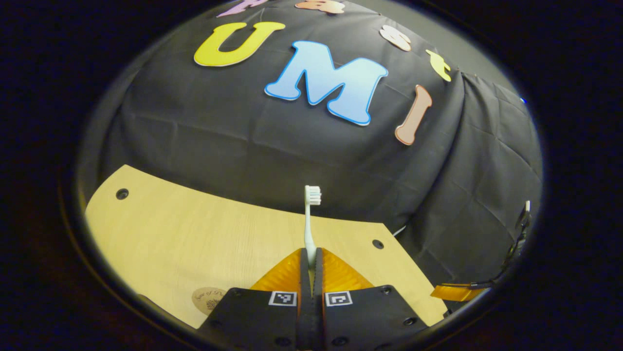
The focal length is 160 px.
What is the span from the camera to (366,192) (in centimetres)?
85.7

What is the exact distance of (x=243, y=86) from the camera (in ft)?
1.636

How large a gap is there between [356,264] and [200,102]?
95.2 centimetres

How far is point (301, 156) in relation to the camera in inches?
27.10

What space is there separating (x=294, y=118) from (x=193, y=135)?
1.548 ft

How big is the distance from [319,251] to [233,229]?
0.387 meters

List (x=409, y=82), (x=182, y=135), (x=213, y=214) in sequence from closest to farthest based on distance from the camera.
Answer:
(x=213, y=214) < (x=182, y=135) < (x=409, y=82)

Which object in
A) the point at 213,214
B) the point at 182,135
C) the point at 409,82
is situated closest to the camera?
the point at 213,214

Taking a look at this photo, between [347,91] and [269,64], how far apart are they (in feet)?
1.253

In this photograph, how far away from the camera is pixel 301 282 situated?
0.249ft

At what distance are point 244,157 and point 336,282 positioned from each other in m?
0.656

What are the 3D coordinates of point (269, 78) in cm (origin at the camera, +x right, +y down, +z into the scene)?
(-17.9, -47.6, 51.1)

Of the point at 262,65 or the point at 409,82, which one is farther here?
the point at 409,82

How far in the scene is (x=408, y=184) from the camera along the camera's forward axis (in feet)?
2.959

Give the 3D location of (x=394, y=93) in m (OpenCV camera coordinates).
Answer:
(0.449, -0.507, 0.625)

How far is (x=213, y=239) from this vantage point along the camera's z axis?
33.4 centimetres

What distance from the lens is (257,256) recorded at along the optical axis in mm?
351

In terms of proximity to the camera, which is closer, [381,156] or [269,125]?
[269,125]

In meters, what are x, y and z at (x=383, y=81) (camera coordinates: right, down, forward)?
(0.374, -0.559, 0.586)

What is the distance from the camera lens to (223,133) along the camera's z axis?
1.837 ft

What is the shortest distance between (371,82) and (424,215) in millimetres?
1036

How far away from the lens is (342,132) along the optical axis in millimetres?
681

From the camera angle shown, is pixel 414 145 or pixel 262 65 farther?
pixel 414 145
